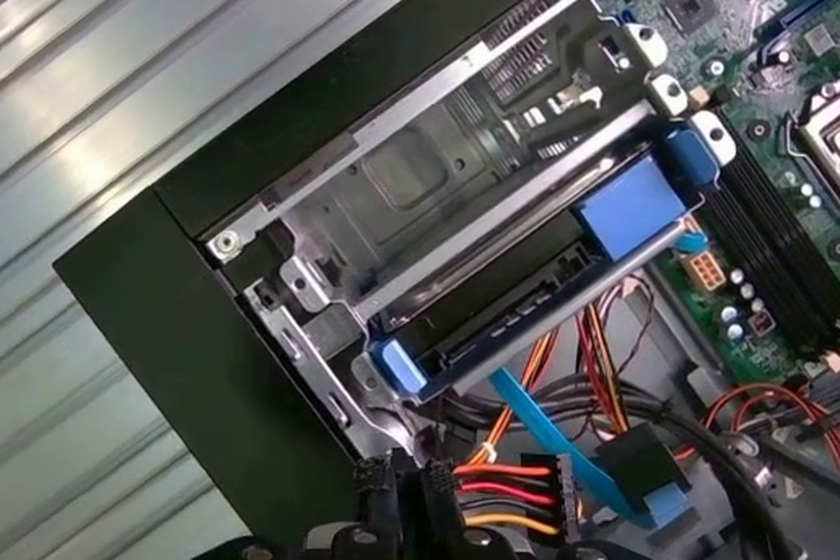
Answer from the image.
Input: Which would a lidar pulse from the camera bounce back from later: the drive cage or the disk?
Output: the drive cage
Input: If I poke the left side of the power plug, as seen in the image, does it move closer to the drive cage?
Output: no
Input: If a robot told to pick up whichever of the power plug or the drive cage is on the left grabbed the wrong one, which did it grab?
Output: the power plug
Input: If the camera's near clipping plane were pushed steadily outward, which of the drive cage or the power plug would get clipped first?
Output: the power plug
Input: If someone viewed this photo upside down, would the power plug look higher than the disk to them?
Output: yes
